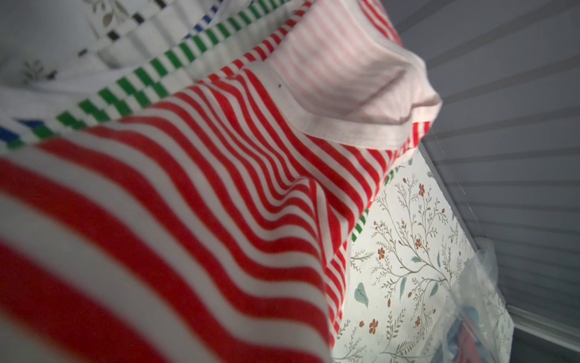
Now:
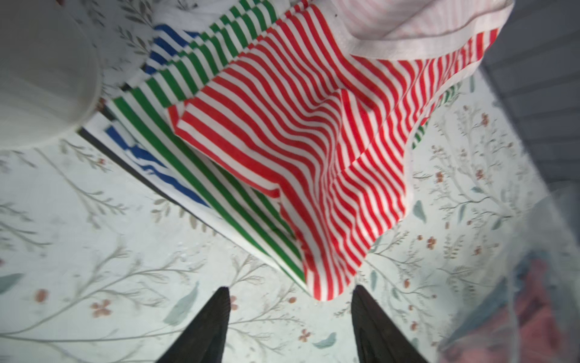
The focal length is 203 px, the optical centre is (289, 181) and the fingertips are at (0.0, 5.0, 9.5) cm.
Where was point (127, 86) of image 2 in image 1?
out of view
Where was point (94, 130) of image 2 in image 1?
out of view
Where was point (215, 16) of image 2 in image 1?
[82, 95]
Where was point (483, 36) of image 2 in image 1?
[418, 126]
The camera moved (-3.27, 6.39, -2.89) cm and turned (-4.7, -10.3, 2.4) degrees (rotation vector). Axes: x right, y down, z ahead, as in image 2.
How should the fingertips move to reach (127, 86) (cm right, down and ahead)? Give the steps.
In image 1: out of view, so can't triangulate
Depth by eye ≈ 14.1 cm
Right of the camera ≈ -11.3 cm
Down from the camera ≈ -6.2 cm
From the fingertips = (right, down, depth) − fingertips = (-11.3, -6.2, 14.1) − (0.0, 5.0, 9.5) = (-11.3, -11.2, 4.6) cm
Between the fingers? no
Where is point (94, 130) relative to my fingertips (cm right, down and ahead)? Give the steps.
In image 1: out of view, so can't triangulate
Depth by eye ≈ 12.7 cm
Right of the camera ≈ -12.3 cm
Down from the camera ≈ -3.0 cm
From the fingertips = (right, down, depth) − fingertips = (-12.3, -3.0, 12.7) − (0.0, 5.0, 9.5) = (-12.3, -8.0, 3.2) cm
Between the fingers? no
